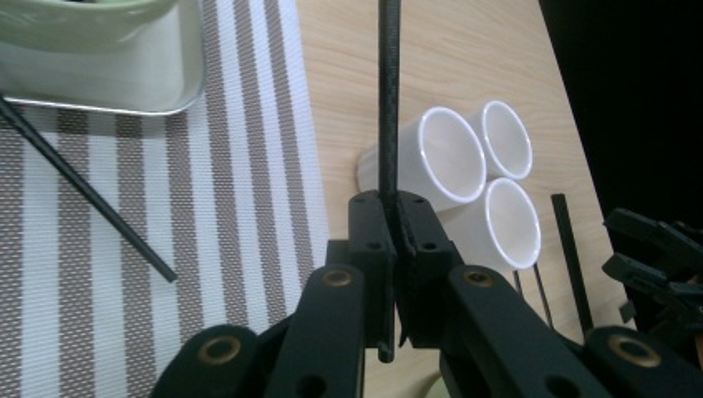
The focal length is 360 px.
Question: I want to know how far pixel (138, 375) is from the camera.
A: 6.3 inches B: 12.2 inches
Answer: A

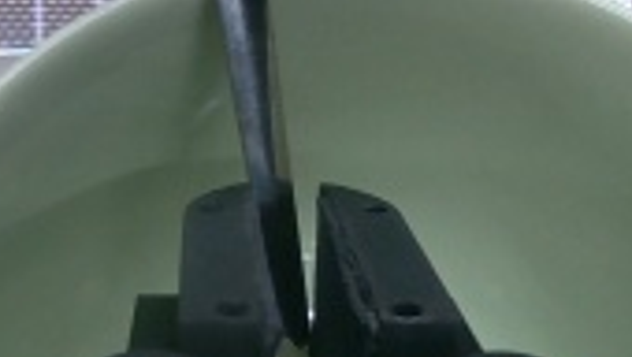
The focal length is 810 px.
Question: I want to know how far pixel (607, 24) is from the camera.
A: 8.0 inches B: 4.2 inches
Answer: B

